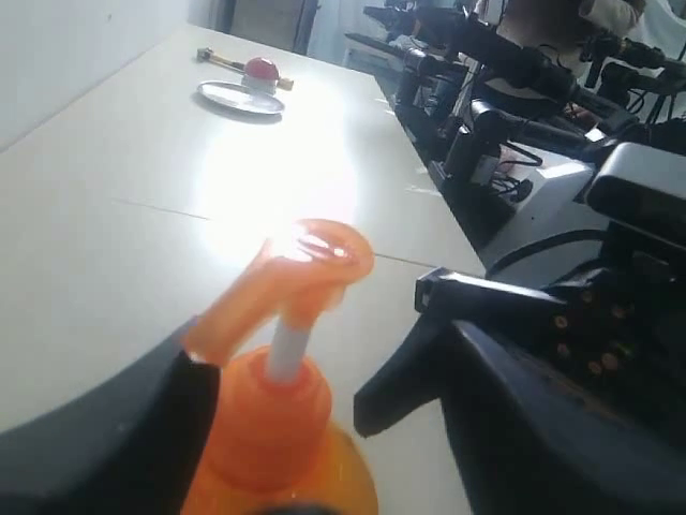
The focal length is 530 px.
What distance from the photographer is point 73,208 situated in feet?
2.01

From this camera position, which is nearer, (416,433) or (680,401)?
(680,401)

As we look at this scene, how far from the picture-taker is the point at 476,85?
117.7cm

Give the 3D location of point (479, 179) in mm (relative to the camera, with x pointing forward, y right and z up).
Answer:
(1002, 264, 101)

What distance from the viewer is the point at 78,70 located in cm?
86.4

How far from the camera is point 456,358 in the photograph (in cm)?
11.0

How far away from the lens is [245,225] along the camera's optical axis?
688mm

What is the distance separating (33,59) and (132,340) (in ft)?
1.51

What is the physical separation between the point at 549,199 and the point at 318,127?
0.54 metres

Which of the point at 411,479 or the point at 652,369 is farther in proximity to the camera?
the point at 411,479

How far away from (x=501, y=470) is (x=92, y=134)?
0.83 metres

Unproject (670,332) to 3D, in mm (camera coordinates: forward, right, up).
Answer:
(196, 121, -36)

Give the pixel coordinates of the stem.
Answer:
(288, 349)

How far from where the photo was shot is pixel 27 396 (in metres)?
0.39

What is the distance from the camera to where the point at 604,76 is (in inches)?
58.54

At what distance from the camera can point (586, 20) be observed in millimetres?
1488

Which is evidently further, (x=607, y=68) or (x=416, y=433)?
(x=607, y=68)

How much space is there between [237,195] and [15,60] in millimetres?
316
